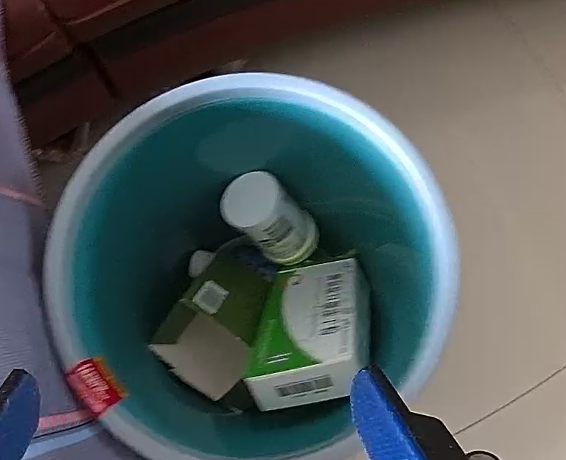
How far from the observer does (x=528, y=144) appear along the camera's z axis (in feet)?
2.421

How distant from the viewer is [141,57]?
0.550 meters

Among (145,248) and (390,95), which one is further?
(390,95)

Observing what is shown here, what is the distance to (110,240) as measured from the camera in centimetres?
29.0

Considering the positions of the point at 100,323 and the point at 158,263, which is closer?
the point at 100,323

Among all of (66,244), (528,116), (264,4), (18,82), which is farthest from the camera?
(528,116)

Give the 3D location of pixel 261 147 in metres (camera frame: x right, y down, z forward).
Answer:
(-0.014, -0.061, 0.330)

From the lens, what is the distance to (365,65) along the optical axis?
2.556 feet

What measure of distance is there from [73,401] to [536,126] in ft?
2.802

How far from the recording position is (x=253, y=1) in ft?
1.744

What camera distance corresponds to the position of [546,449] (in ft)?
1.930

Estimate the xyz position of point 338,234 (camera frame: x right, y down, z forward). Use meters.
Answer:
(0.050, 0.004, 0.402)

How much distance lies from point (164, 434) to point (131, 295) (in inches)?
5.46

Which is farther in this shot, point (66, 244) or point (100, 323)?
point (100, 323)

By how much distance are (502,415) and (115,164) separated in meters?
0.657

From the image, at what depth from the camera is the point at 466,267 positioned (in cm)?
68.0

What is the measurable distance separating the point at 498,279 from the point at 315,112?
1.770ft

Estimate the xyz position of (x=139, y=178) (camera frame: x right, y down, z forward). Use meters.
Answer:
(-0.097, -0.036, 0.296)

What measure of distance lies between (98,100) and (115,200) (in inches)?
15.10

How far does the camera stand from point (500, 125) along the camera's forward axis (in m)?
0.748

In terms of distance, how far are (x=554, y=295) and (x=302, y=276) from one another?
53.2 centimetres

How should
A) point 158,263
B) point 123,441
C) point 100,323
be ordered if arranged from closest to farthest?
point 123,441, point 100,323, point 158,263

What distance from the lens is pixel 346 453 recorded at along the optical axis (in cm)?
20.9
